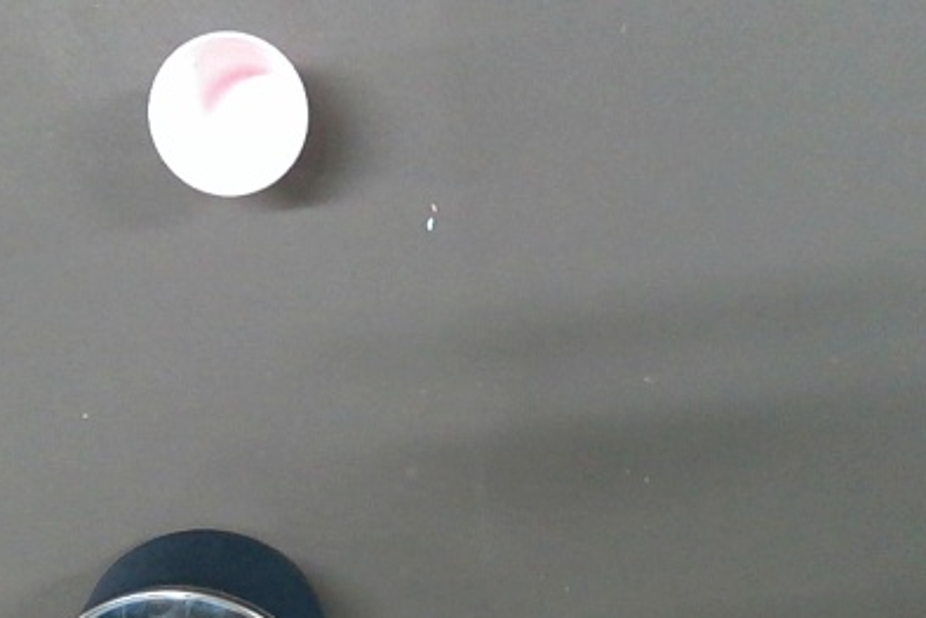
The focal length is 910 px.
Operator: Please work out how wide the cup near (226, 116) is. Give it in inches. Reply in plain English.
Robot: 3.1 inches or so.
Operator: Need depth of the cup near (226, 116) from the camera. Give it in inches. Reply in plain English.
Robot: The depth is 18.7 inches.
